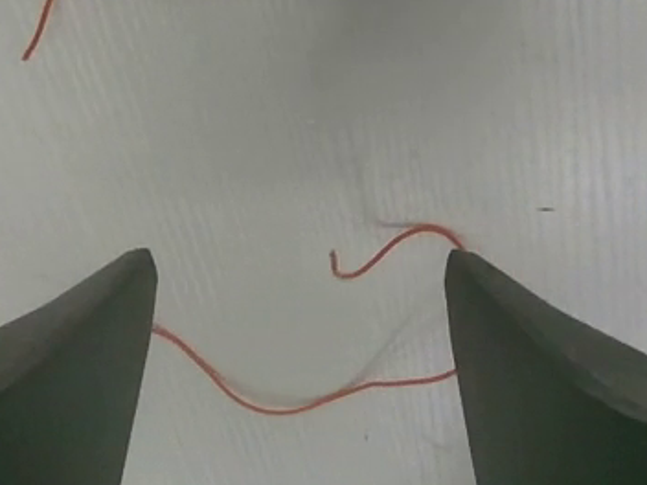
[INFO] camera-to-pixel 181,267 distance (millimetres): 274
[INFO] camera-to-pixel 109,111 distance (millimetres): 249
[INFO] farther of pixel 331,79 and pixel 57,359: pixel 331,79
